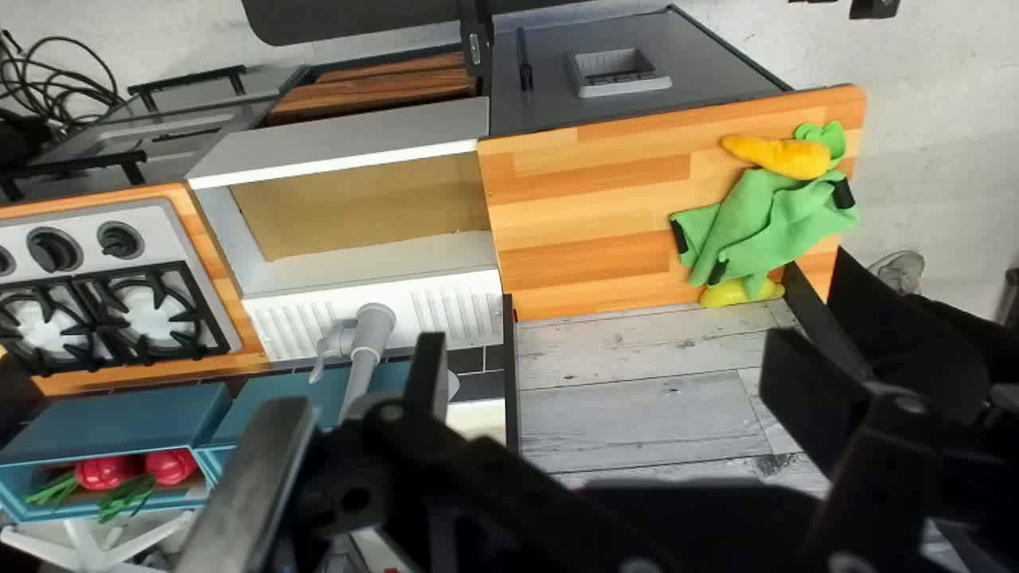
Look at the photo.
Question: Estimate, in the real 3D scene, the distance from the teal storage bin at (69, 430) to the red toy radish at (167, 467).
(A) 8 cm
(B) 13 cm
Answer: (B) 13 cm

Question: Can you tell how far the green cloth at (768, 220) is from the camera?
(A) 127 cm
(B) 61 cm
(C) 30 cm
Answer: (B) 61 cm

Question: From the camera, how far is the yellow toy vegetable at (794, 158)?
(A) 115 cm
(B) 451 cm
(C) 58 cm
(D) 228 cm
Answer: (C) 58 cm

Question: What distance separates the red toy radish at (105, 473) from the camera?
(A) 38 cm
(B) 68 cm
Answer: (B) 68 cm

